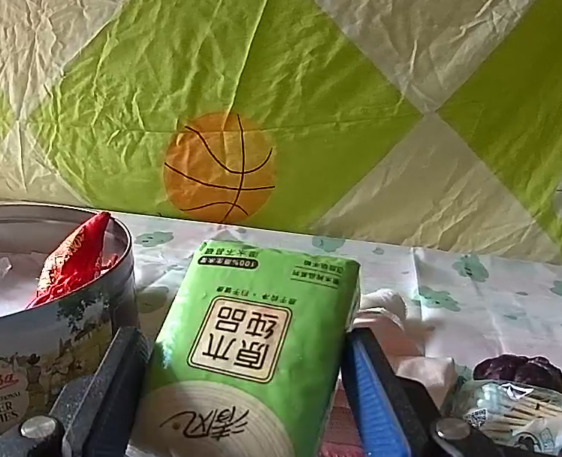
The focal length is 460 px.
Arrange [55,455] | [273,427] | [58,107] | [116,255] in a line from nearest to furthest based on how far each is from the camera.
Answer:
[55,455] → [273,427] → [116,255] → [58,107]

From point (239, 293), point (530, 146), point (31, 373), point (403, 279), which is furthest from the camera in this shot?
point (530, 146)

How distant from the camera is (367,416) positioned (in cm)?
9.6

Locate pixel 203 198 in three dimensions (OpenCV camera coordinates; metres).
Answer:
(-0.098, -0.038, 0.584)

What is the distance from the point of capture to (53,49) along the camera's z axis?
0.553 meters

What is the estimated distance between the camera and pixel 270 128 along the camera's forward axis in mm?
535

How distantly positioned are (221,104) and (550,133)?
0.407m

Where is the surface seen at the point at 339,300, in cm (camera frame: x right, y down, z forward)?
(1.5, 1.9, 11.9)

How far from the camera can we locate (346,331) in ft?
0.385

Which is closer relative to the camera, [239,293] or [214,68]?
[239,293]

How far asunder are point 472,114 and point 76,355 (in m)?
0.479

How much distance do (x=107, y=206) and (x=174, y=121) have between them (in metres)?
0.168

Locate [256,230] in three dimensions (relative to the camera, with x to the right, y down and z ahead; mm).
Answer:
(-31, 2, 589)

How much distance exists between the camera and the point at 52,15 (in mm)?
539

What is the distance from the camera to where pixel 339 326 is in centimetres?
11.5

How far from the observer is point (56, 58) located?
21.86 inches

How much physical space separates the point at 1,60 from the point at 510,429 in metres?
0.742

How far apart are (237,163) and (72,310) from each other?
370 millimetres

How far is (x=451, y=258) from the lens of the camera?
52.6cm

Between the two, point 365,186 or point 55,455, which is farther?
point 365,186

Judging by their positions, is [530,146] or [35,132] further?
[35,132]

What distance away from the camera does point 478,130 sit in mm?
506

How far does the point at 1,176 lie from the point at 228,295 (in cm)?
67.4
